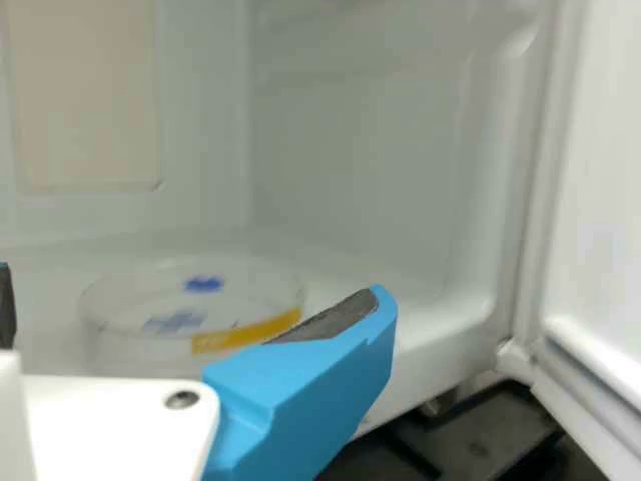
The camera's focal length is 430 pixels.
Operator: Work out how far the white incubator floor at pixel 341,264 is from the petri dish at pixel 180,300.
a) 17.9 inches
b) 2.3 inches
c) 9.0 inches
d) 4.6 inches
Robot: d
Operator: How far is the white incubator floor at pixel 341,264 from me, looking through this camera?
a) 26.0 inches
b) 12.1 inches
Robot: b
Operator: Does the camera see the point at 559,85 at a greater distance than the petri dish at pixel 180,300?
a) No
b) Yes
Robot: a
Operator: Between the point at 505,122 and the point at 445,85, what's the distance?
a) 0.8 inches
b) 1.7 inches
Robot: b
